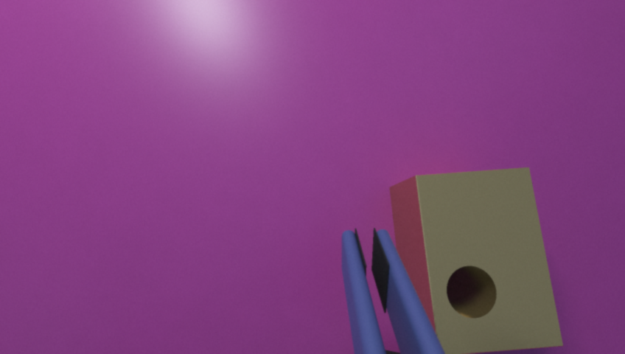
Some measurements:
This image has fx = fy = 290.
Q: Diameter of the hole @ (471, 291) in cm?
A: 2.8 cm.
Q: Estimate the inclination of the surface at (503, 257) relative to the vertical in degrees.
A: 90°.
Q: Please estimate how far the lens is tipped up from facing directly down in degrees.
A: 9°.
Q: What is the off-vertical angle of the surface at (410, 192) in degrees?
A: 0°.
